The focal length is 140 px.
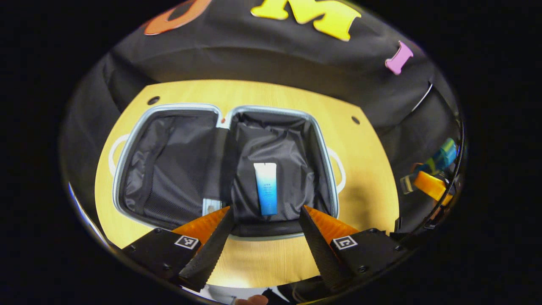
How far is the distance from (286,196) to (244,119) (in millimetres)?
231

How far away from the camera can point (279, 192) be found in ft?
0.854

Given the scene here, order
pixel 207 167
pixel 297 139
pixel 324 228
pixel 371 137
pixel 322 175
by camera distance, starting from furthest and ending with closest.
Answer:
pixel 371 137, pixel 297 139, pixel 322 175, pixel 207 167, pixel 324 228

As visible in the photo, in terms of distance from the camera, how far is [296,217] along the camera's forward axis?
0.772 feet

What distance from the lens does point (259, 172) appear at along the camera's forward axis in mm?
275

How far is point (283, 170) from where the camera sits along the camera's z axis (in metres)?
0.289

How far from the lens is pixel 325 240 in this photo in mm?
72

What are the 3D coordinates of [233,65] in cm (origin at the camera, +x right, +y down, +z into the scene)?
(-13.1, -35.7, 36.8)

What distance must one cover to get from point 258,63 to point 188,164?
1.413 feet

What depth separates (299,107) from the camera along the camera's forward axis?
0.457 metres

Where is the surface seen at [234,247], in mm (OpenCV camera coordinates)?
(-68, 203, 191)

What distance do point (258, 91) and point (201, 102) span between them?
21.2 centimetres

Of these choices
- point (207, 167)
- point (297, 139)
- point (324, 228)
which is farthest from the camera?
point (297, 139)

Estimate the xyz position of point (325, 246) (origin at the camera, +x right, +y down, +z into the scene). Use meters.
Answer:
(0.039, 0.075, 0.067)

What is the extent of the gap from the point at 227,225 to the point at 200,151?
0.171 metres

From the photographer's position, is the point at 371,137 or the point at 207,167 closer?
the point at 207,167

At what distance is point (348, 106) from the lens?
1.900ft

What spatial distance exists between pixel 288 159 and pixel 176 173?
0.240 m

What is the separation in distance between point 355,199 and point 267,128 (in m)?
0.346

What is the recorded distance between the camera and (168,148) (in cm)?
21.6

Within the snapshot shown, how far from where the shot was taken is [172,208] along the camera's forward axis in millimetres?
158

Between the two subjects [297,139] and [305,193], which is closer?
[305,193]
